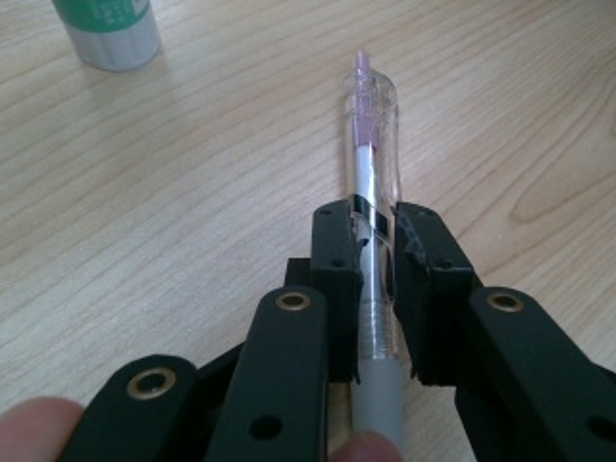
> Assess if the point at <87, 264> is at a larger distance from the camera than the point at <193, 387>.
yes
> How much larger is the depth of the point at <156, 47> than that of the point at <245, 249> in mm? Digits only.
21
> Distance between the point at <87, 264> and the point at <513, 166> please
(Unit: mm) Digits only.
128
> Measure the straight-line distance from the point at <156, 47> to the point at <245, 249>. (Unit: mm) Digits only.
73
